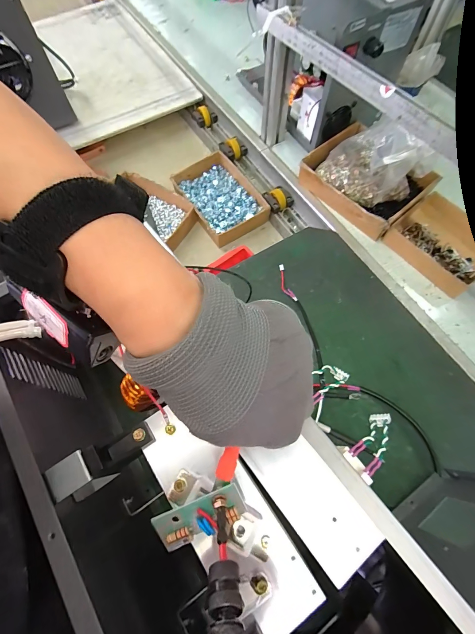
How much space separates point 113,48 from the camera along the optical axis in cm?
85.1

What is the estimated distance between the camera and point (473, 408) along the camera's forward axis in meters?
0.461

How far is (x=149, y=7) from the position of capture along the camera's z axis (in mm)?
984

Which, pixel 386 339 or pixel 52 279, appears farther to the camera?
pixel 386 339

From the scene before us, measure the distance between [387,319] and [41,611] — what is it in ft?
1.764

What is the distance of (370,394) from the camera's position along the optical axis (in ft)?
1.546

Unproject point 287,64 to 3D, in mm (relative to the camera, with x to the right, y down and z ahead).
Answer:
(91, -461, 550)

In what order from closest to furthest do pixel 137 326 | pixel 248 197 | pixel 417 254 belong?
pixel 137 326 < pixel 417 254 < pixel 248 197

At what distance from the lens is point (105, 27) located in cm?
89.8

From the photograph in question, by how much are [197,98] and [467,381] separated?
2.880 ft

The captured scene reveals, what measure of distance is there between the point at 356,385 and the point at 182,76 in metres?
0.867

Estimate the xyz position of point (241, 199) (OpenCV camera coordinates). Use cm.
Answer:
(1.0, -27.5, 70.5)

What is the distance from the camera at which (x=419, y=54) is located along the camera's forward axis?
67.3 cm

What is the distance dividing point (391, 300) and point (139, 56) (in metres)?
0.947

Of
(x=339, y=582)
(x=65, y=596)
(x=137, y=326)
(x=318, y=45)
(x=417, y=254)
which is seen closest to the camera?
(x=137, y=326)

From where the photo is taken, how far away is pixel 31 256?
4.96 inches

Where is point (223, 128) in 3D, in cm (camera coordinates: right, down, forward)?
(-3.8, -49.5, 79.0)

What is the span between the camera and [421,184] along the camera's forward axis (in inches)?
23.98

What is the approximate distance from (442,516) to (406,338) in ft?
0.834

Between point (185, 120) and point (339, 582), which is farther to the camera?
point (185, 120)

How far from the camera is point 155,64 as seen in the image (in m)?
0.844

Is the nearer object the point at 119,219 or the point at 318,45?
the point at 119,219

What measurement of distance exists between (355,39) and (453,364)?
1.810 ft
